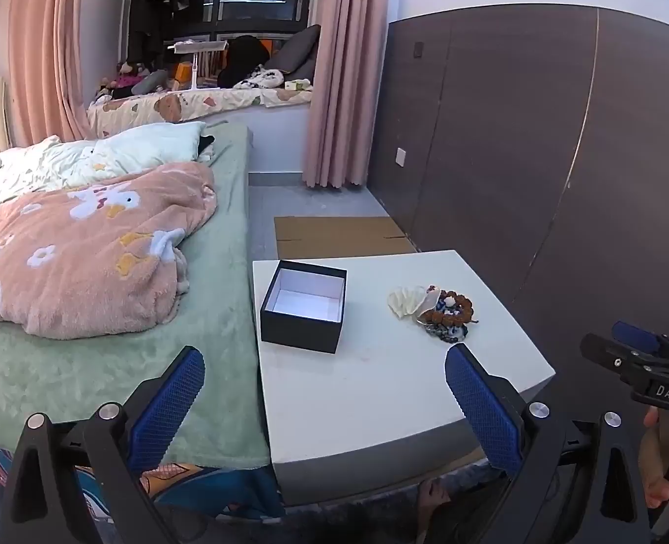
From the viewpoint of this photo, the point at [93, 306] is 1.1 feet away.
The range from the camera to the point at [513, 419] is 0.2 feet.
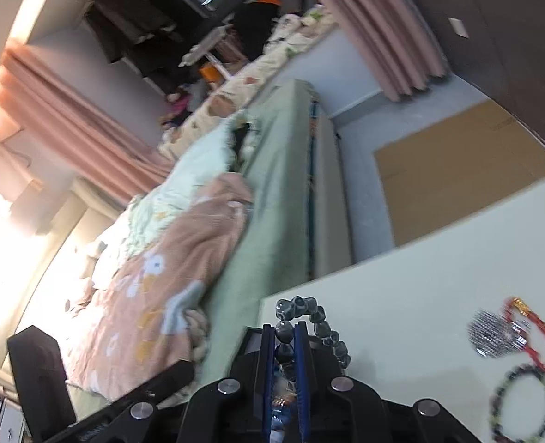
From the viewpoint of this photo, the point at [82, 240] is 6.8 feet away.
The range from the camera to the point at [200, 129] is 6.1 feet.
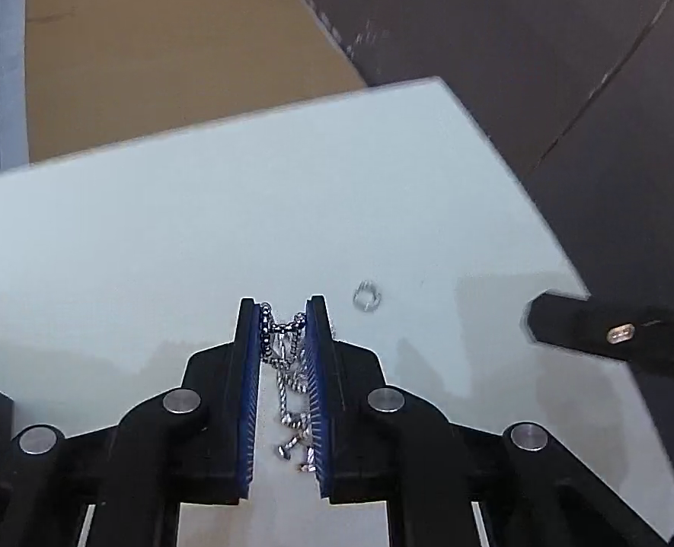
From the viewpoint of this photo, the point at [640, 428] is 0.8 feet away.
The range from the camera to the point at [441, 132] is 1.0 feet.
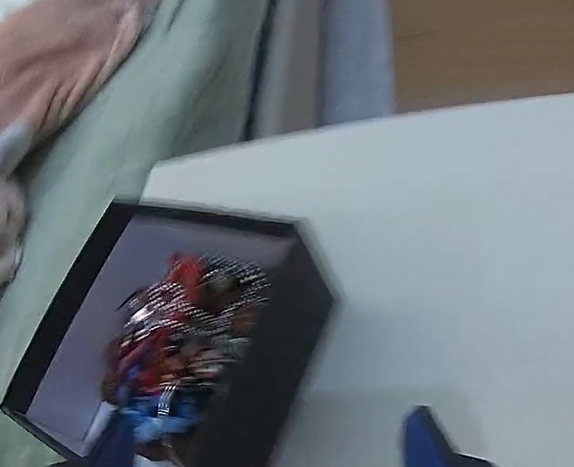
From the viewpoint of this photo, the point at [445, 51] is 3.3 feet away.
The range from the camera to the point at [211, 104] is 1.5 feet.
